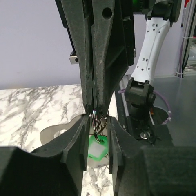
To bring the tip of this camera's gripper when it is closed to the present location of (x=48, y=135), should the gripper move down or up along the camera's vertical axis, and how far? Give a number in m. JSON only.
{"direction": "down", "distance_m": 0.105}

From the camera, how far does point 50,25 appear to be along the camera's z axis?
67.2 centimetres

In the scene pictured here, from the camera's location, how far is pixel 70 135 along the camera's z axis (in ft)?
0.317

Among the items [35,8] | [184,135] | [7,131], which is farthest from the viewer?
[35,8]

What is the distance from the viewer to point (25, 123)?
598 mm

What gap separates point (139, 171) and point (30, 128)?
1.960ft

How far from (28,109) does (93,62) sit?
61.6 cm

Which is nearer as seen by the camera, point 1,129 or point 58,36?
point 1,129

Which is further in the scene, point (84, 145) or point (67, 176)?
point (84, 145)

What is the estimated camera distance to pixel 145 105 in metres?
0.461

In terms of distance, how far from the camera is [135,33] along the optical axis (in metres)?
0.682

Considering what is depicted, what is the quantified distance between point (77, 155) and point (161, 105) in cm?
57.0

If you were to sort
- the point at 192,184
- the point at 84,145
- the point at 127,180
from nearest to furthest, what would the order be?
the point at 192,184, the point at 127,180, the point at 84,145

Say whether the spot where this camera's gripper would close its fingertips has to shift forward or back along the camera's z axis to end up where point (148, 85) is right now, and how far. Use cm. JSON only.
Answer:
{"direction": "forward", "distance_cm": 30.0}

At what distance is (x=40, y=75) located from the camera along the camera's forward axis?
0.807 m

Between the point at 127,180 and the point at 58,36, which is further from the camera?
the point at 58,36

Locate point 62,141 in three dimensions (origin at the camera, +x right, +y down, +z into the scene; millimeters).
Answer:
(-19, 23, 88)

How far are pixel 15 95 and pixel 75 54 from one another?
0.675 metres

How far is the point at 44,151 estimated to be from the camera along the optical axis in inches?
2.74

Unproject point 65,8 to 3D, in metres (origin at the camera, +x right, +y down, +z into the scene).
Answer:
(-0.027, -0.075, 0.136)

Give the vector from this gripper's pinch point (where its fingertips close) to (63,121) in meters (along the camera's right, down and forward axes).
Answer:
(-0.127, 0.065, 0.439)

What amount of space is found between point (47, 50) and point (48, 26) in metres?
0.107

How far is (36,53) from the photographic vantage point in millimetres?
744

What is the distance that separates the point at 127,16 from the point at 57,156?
0.151 m

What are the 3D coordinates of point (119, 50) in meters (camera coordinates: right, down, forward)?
(0.022, -0.048, 0.160)

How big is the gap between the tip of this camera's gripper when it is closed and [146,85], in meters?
0.336

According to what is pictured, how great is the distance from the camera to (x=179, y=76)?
75.2 centimetres
